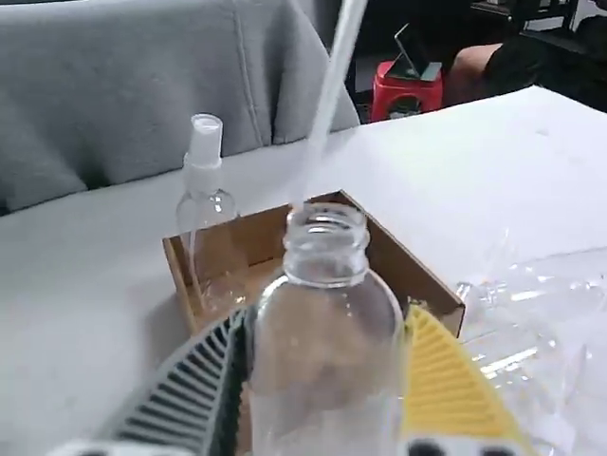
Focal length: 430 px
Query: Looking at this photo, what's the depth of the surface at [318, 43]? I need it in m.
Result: Seen from the camera, the surface at [318, 43] lies at a depth of 0.476 m.
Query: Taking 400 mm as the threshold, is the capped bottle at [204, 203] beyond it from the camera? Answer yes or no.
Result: No
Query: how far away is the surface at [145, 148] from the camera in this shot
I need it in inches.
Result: The depth of the surface at [145, 148] is 18.1 in.
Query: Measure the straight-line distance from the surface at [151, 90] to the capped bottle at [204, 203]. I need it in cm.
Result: The 3D distance between the surface at [151, 90] and the capped bottle at [204, 203] comes to 20.9 cm.
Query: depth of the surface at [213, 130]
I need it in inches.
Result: The surface at [213, 130] sits 9.6 in from the camera.
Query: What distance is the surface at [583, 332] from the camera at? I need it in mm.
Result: The depth of the surface at [583, 332] is 305 mm.
